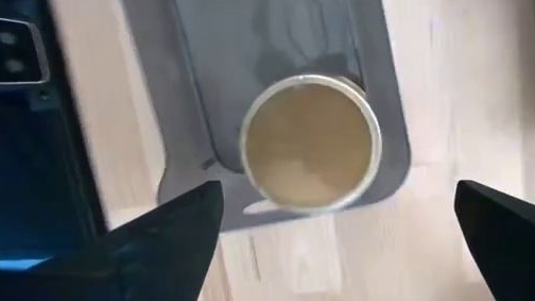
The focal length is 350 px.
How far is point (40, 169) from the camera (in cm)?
27.1
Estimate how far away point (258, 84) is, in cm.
25.4
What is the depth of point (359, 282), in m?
0.278
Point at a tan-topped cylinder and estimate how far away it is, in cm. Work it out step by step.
Position in the image: (310, 143)
Edges: (240, 144), (381, 144)
Apparent size = 381 − 240 = 141 px
Real size ≈ 5.7 cm
Depth = focal length × real size / apparent size = 350 × 5.7 / 141 = 14.1 cm
